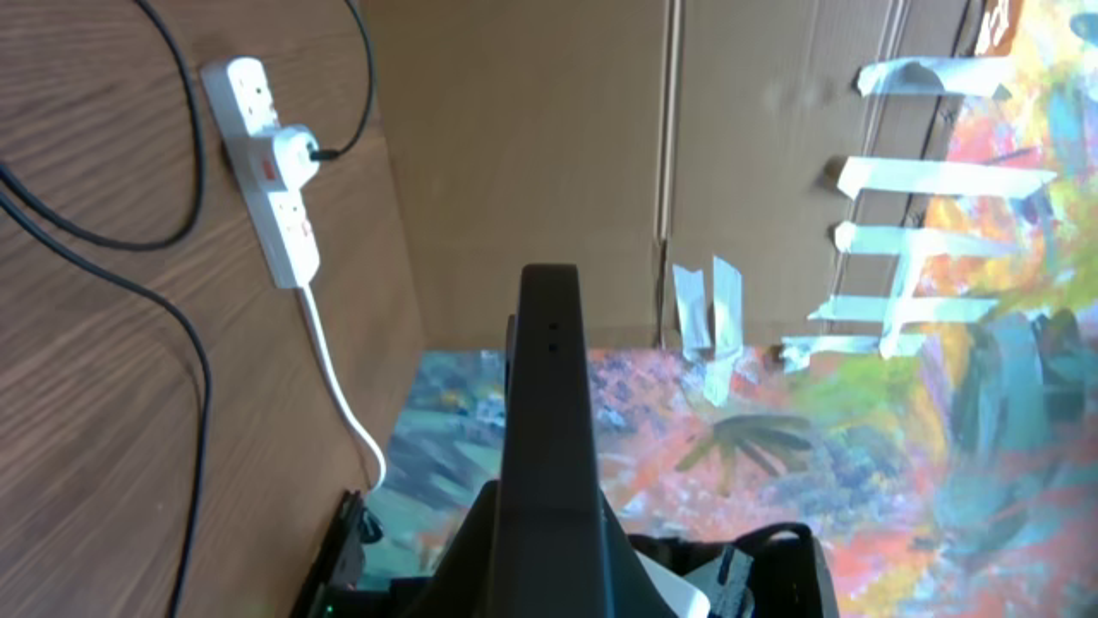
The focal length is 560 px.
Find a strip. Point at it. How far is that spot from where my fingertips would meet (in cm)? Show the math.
Where the fingertips would meet: pixel (545, 507), depth ≈ 9.5 cm
Strip: pixel (882, 174), depth ≈ 87.9 cm
Ahead = object depth - fingertip depth = 87.9 - 9.5 = 78.4 cm
Right of the fingertips ≈ 52.8 cm
Down from the fingertips ≈ -25.0 cm
Straight-line distance = √(ahead² + right² + down²) = √(78.4² + 52.8² + (-25.0)²) = 97.8 cm
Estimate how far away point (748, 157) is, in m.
0.878
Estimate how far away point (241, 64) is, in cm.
45.3
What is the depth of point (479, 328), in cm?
104.9
